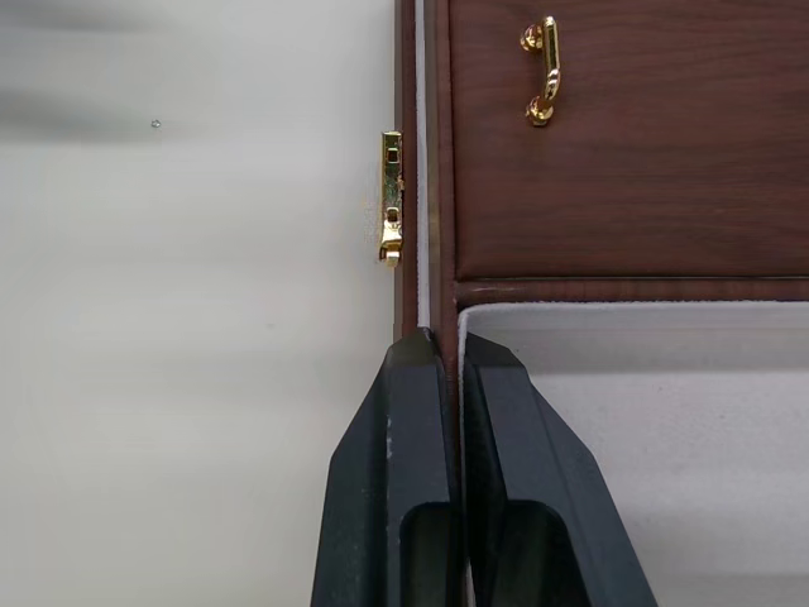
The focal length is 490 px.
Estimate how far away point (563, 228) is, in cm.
8.6
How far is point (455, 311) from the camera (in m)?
0.08
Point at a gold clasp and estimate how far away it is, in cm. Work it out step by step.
Location: (391, 199)
Opposite edges: (390, 262), (394, 130)
Apparent size = √((394 - 390)² + (262 - 130)²) = 132 px
True size ≈ 3.6 cm
Distance from the camera = focal length × true size / apparent size = 490 × 3.6 / 132 = 13.4 cm
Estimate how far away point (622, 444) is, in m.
0.11
